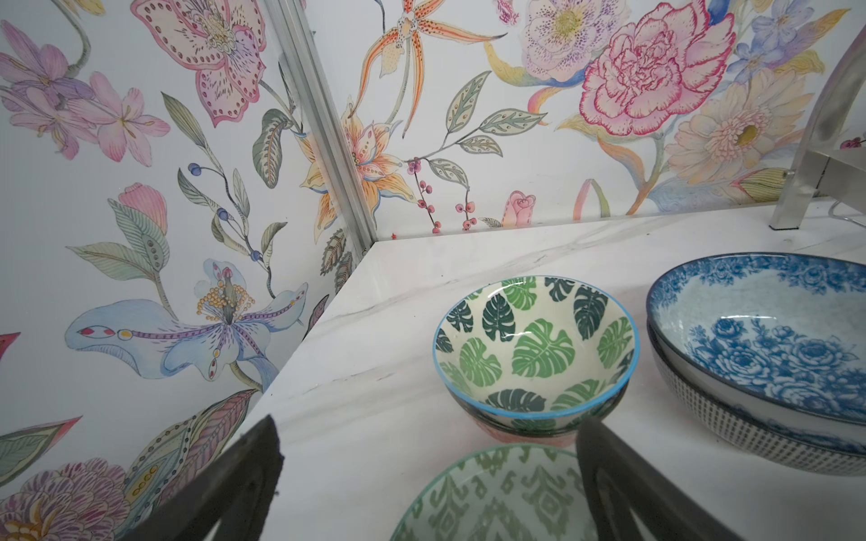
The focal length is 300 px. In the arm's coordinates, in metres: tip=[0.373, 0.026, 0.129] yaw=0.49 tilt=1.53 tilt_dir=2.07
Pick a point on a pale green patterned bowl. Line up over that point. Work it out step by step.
Pale green patterned bowl: pixel (497, 497)
Going straight down, the gripper lands at: (454, 512)
Offset right in the picture: about 0.017 m
Offset up in the picture: about 0.006 m
Picture right, in the arm's axes = (cos(yaw), sin(yaw)) = (cos(0.49), sin(0.49)) = (0.882, 0.471)
Picture up, in the arm's axes = (-sin(yaw), cos(yaw)) = (-0.471, 0.882)
Move = offset right * picture right + offset up * picture up = 0.017 * (0.882, 0.471) + 0.006 * (-0.471, 0.882) = (0.012, 0.013) m
New position = tip + move = (0.373, 0.026) + (0.012, 0.013) = (0.385, 0.039) m
Length of the move = sqrt(0.012^2 + 0.013^2) = 0.018 m
Lined up to begin with (within 0.02 m)? 0.018 < 0.02, so yes
